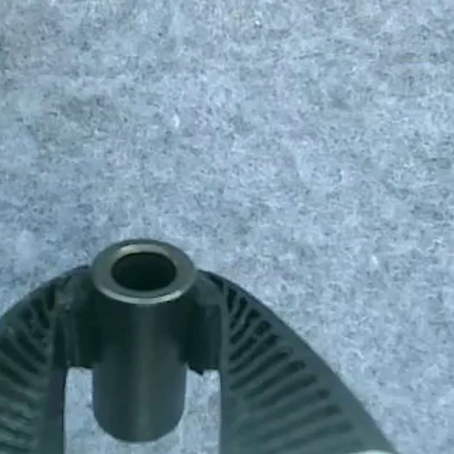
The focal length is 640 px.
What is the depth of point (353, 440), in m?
0.083
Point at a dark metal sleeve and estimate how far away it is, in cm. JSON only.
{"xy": [142, 280], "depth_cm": 12.0}
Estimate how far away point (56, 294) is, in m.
0.112
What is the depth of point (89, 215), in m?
0.164
